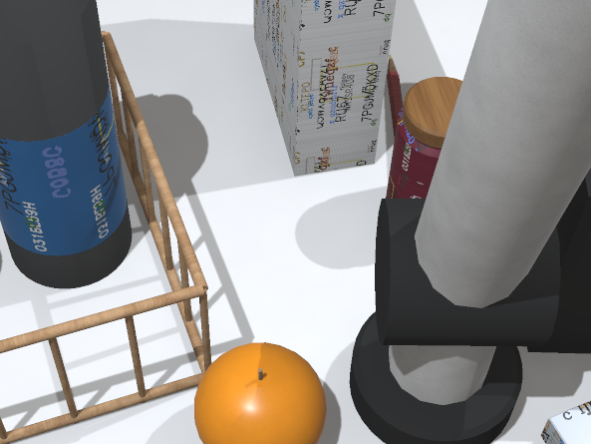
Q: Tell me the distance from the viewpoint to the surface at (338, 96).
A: 0.775 m
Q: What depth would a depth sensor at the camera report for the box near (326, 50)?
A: 0.736 m
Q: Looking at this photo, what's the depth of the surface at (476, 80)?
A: 0.423 m
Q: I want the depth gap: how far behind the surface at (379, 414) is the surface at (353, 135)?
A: 0.134 m
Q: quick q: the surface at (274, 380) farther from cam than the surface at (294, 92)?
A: no
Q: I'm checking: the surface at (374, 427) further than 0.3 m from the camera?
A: yes
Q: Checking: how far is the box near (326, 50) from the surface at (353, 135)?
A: 0.094 m
